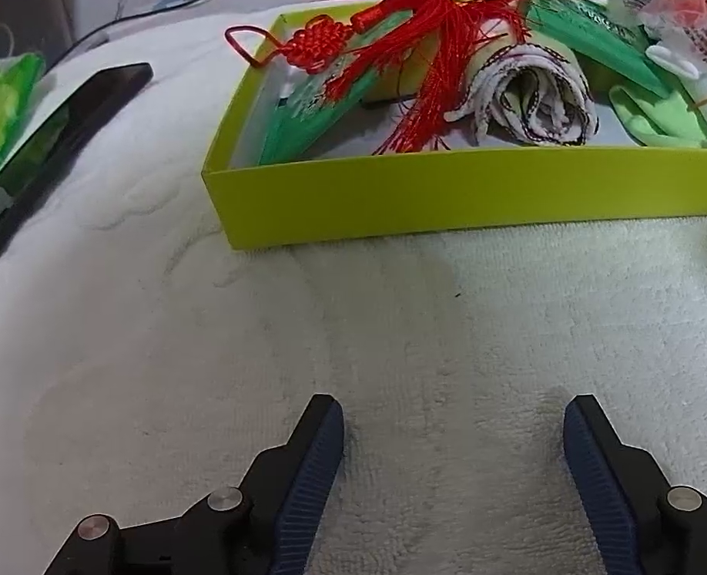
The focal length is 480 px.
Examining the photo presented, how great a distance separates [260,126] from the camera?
0.644ft

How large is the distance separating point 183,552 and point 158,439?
0.226 ft

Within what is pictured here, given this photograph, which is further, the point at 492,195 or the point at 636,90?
the point at 636,90

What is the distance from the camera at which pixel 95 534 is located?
0.068 meters

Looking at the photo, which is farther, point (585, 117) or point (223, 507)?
point (585, 117)

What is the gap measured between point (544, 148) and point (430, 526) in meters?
0.106

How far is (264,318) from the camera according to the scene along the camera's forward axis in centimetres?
15.0

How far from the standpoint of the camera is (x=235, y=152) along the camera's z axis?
6.55 inches

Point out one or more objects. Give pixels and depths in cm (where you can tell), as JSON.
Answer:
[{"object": "red tassel knot", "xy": [452, 58], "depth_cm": 15.9}, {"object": "black phone", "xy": [53, 162], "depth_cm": 22.4}, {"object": "rolled patterned cloth", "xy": [542, 100], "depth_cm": 15.5}, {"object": "clear plastic bag", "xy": [692, 15]}, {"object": "lime-green box", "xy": [531, 200], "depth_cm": 14.0}]

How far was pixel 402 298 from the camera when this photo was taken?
14.7cm

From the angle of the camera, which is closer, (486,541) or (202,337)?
(486,541)

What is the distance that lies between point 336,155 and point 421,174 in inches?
2.54

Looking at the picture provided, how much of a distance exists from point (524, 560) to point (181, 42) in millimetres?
396

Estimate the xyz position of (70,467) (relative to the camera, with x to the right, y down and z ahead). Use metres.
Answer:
(-0.094, 0.056, 0.126)

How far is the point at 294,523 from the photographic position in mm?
81

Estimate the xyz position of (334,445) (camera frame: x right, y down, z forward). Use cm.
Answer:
(-0.6, 3.8, 11.2)

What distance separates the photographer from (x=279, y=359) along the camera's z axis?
13.9 cm

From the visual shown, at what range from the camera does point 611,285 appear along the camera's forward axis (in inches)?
5.34
